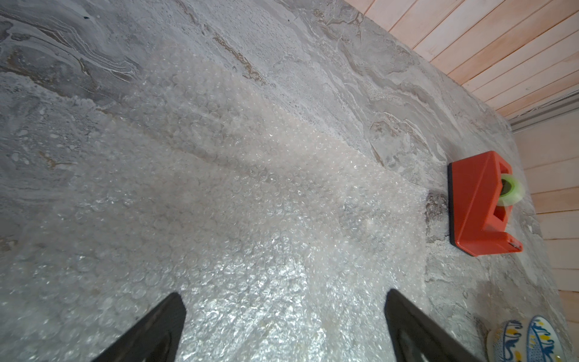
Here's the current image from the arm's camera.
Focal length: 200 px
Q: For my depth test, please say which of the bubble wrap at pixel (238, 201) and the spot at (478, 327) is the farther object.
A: The spot at (478, 327)
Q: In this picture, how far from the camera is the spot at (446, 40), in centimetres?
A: About 42.9 centimetres
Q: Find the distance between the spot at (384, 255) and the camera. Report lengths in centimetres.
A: About 25.7 centimetres
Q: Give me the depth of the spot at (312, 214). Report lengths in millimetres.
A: About 227 millimetres
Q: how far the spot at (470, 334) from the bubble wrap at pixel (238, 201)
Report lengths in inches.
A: About 15.0 inches
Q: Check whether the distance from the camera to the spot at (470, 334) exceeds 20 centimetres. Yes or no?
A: Yes
